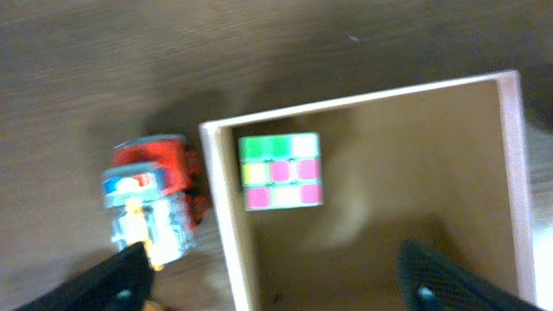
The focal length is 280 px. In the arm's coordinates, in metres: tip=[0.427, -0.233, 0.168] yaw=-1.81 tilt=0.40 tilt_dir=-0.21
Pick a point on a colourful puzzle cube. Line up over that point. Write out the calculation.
Colourful puzzle cube: at (279, 156)
Going straight down, the gripper lands at: (278, 191)
Gap right in the picture ≈ 0.001 m
Gap up in the picture ≈ 0.027 m
Picture right, in the arm's axes = (cos(yaw), sin(yaw)) = (cos(-1.81), sin(-1.81)) = (-0.237, -0.972)
Picture up, in the arm's axes = (-sin(yaw), cos(yaw)) = (0.972, -0.237)
Move = gap right × picture right + gap up × picture up = 0.001 × (-0.237, -0.972) + 0.027 × (0.972, -0.237) = (0.026, -0.007) m
Target = tip + move = (0.427, -0.233) + (0.026, -0.007) = (0.453, -0.240) m
Length of the move = √(0.026² + (-0.007)²) = 0.027 m
Lined up to begin with (within 0.02 m)? 0.027 ≥ 0.02, so no
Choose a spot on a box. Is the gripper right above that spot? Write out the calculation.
Box: at (423, 160)
Going straight down, the gripper lands at: (278, 191)
Gap right in the picture ≈ 0.138 m
Gap up in the picture ≈ 0.021 m
Picture right, in the arm's axes = (cos(yaw), sin(yaw)) = (cos(-1.81), sin(-1.81)) = (-0.237, -0.972)
Picture up, in the arm's axes = (-sin(yaw), cos(yaw)) = (0.972, -0.237)
Move = gap right × picture right + gap up × picture up = 0.138 × (-0.237, -0.972) + 0.021 × (0.972, -0.237) = (-0.012, -0.139) m
Target = tip + move = (0.427, -0.233) + (-0.012, -0.139) = (0.415, -0.372) m
Length of the move = √((-0.012)² + (-0.139)²) = 0.140 m
Lined up (within 0.02 m)? 0.140 ≥ 0.02, so no
